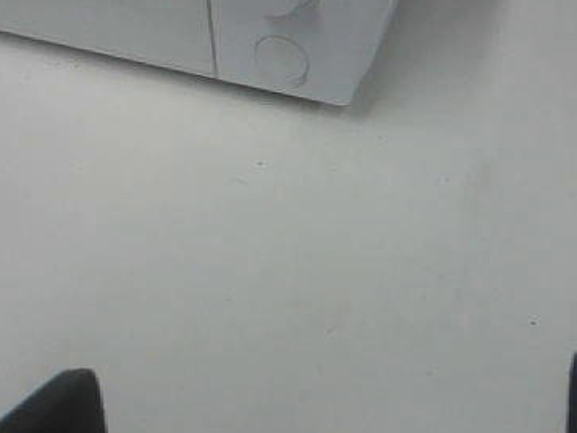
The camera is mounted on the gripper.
From where the picture was taken, the round button at pixel (280, 61) is about 49.4 cm away.
In the depth comparison of the surface at (512, 39) and the surface at (278, 360), the closer one is the surface at (278, 360).
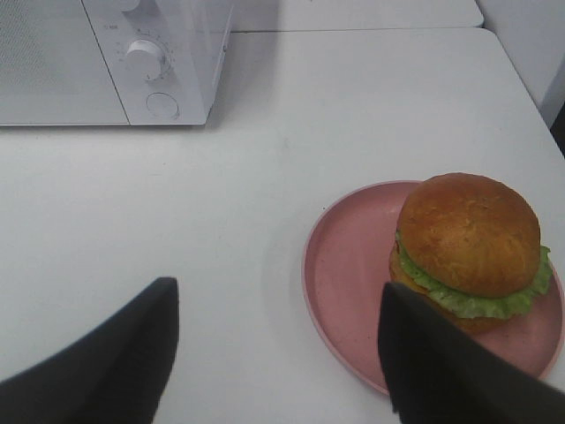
From where the picture was taken, the surface at (191, 40) is about 44.6 cm away.
In the depth comparison of the surface at (224, 117) and the burger at pixel (468, 244), the closer one is the burger at pixel (468, 244).
